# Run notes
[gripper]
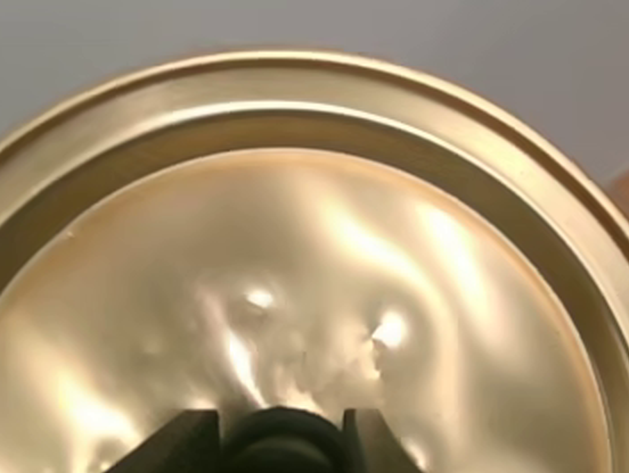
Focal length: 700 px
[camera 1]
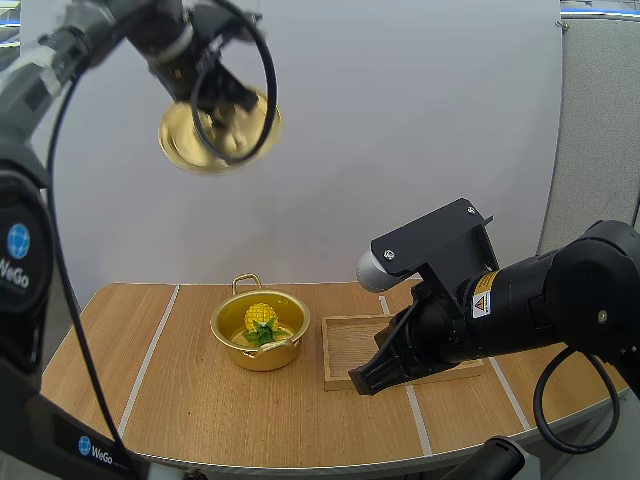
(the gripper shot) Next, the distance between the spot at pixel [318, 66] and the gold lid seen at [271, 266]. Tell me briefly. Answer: Roughly 4.5 cm.
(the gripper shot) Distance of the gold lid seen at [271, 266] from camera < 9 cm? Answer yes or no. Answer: No.
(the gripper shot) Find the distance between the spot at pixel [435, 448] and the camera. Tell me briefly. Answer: About 14.2 cm.
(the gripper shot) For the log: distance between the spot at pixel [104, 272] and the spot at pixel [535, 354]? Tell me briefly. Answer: Straight line: 9.6 cm.
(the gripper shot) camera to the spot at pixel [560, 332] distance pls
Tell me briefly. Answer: Roughly 14.9 cm from the viewpoint.
